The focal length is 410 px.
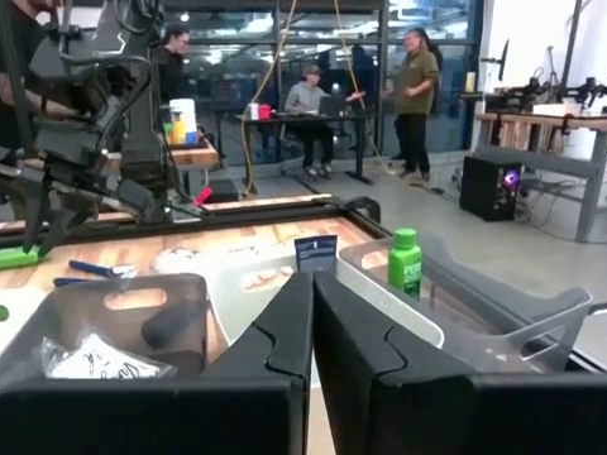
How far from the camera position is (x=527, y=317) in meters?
0.41

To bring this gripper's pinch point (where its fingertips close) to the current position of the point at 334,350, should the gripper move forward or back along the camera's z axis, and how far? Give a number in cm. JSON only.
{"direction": "back", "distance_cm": 3.0}

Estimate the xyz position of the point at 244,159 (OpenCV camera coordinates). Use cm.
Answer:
(-69.7, -79.6, 481.6)

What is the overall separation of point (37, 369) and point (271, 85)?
4770mm

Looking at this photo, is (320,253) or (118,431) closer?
(118,431)

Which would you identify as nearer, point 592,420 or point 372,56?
point 592,420

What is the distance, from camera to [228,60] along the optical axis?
4.57 meters

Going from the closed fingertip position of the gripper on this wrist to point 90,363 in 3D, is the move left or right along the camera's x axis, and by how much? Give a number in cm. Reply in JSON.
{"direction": "left", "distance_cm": 17.1}

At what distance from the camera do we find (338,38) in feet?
15.72

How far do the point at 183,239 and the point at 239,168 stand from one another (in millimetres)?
4179

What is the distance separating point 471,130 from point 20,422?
5.71m

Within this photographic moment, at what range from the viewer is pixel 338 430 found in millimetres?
81

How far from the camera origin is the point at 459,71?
16.154 ft

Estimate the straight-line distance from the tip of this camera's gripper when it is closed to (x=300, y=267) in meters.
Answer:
0.30

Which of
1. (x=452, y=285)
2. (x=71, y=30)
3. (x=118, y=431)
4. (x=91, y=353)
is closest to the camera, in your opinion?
(x=118, y=431)

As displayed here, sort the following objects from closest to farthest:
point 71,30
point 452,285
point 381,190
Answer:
point 71,30, point 452,285, point 381,190

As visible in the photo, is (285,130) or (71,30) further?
(285,130)

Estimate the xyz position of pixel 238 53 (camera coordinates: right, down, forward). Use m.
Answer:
(-0.738, -1.959, 4.589)

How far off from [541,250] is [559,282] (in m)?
0.51

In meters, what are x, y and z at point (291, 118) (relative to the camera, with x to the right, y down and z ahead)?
(-0.138, -1.189, 4.480)

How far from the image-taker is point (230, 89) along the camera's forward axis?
4.63 m

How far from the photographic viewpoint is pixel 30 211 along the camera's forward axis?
1.344 feet

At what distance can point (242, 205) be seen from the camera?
88.2cm

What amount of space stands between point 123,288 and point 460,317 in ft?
1.18

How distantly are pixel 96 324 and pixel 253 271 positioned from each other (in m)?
0.16

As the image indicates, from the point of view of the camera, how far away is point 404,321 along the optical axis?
335mm

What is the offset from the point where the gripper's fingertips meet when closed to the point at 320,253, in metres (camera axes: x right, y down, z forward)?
(0.013, 0.008, 0.308)
